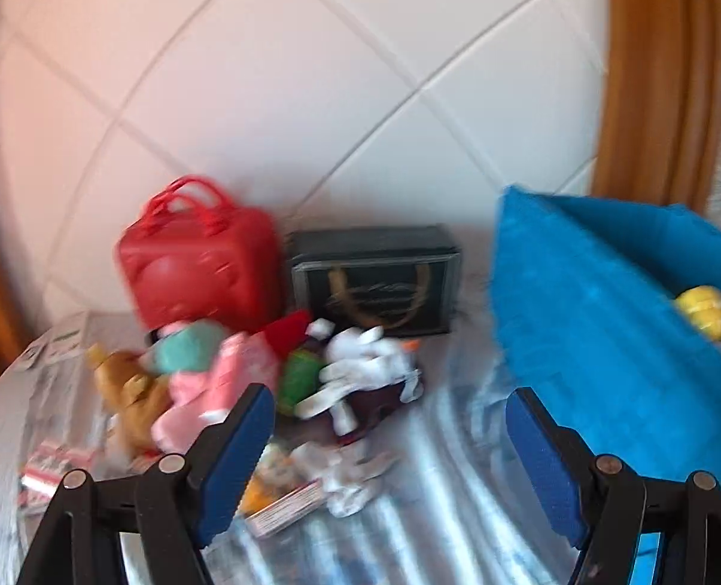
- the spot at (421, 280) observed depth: 23.1 in.
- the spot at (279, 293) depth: 23.7 in.
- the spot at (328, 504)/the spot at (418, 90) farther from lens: The spot at (418, 90).
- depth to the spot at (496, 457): 16.7 in.
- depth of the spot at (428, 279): 23.2 in.
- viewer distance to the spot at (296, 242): 23.4 in.
